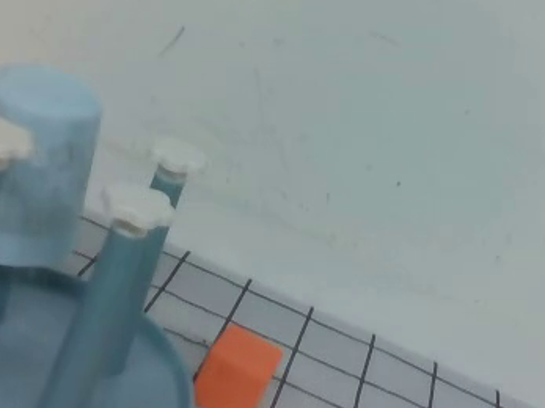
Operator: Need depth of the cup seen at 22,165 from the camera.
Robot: About 41 centimeters.
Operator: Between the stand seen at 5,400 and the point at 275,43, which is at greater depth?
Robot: That would be the point at 275,43.
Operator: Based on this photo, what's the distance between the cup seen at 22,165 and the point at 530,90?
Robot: Best guess: 28 centimeters.
